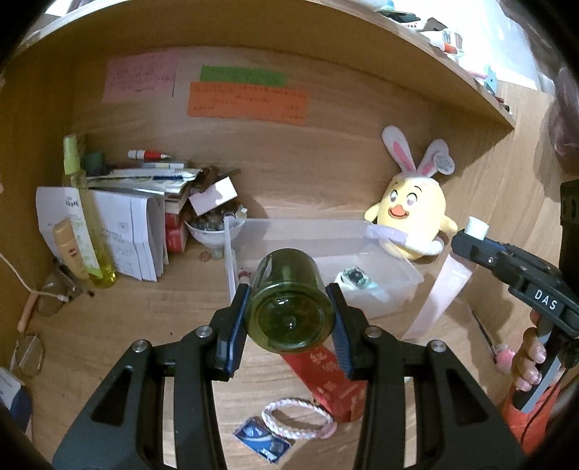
how far between the red packet at (337, 380) and the bowl at (214, 235)
In inches, please. Answer in a sentence. The red packet at (337, 380) and the bowl at (214, 235) are 10.2 in apart.
Say which is more distant from the camera: the red packet at (337, 380) or the dark green translucent bottle at (290, 307). Answer in a sentence. Between the dark green translucent bottle at (290, 307) and the red packet at (337, 380), the one that lies farther from the camera is the red packet.
Now find how far the spot at (352, 341) is from the dark green translucent bottle at (290, 307). In inches, please. Answer in a sentence. Measured in 3D, the distance from the dark green translucent bottle at (290, 307) to the spot at (352, 341) is 1.2 in.
In this photo, does the bowl at (214, 235) lie less than 7.4 in from the point the shot was taken from? (Y/N) N
How far apart, point to point, are the spot at (434, 195) and the spot at (452, 202) in inches? Answer in a sentence. The spot at (434, 195) and the spot at (452, 202) are 3.1 in apart.
